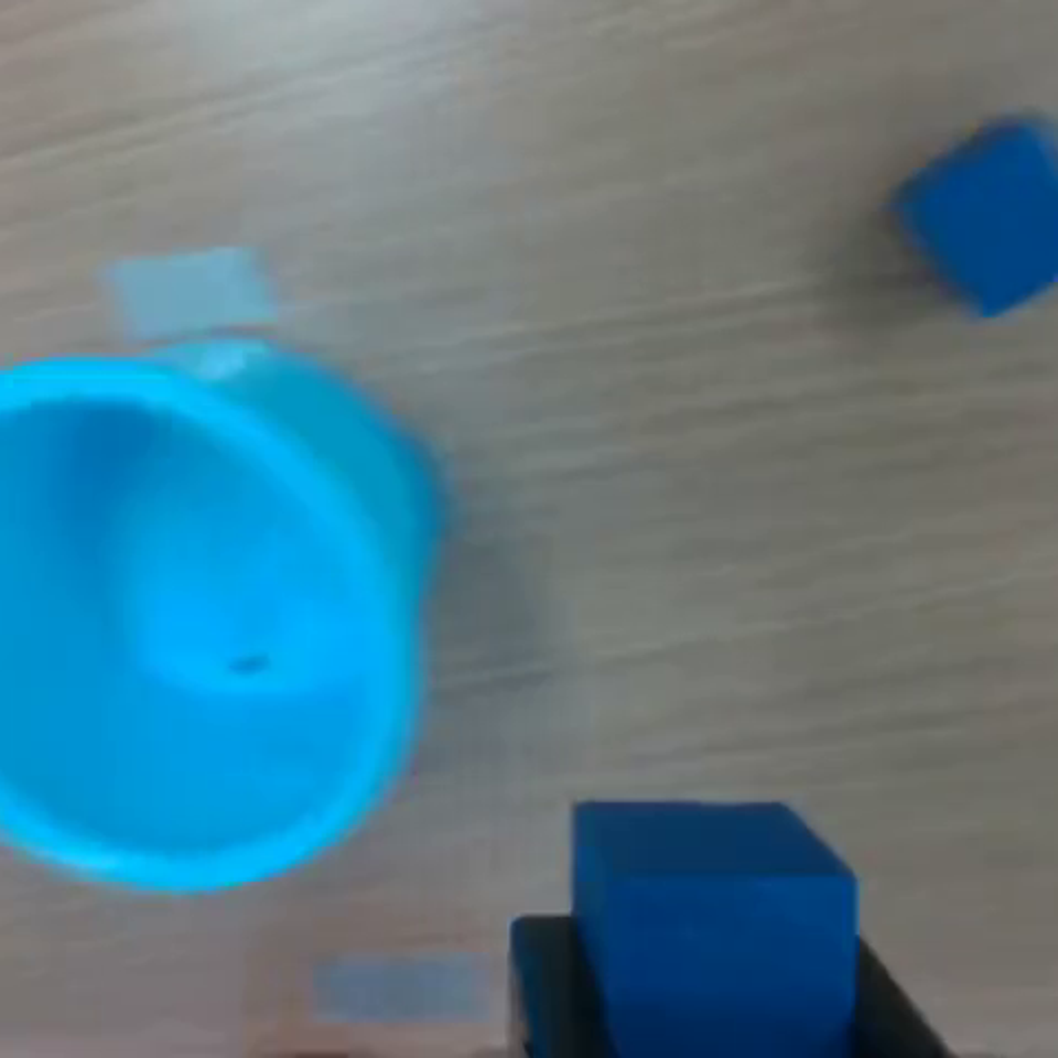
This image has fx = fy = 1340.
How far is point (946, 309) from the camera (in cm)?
25.9
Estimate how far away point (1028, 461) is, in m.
0.266
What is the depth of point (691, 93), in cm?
25.5
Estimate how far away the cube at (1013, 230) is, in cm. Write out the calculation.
True size: about 2.9 cm
Endpoints: (960, 148), (1048, 285)
Size in pixels = sqrt((1048 - 960)^2 + (285 - 148)^2) = 163 px
Distance from the camera = focal length * true size / size in pixels = 1340 * 2.9 / 163 = 23.8 cm
